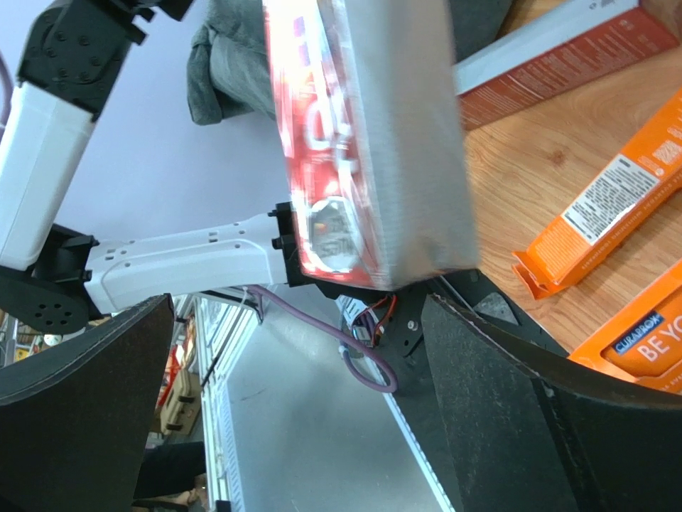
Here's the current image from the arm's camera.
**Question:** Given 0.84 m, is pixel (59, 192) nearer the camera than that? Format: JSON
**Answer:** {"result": true}

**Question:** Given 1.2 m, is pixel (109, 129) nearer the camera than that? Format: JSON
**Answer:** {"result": true}

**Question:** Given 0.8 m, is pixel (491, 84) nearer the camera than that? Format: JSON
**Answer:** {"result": true}

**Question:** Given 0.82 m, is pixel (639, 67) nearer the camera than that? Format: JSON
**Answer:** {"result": true}

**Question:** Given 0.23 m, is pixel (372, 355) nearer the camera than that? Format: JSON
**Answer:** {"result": false}

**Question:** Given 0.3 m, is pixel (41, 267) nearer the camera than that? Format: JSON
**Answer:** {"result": false}

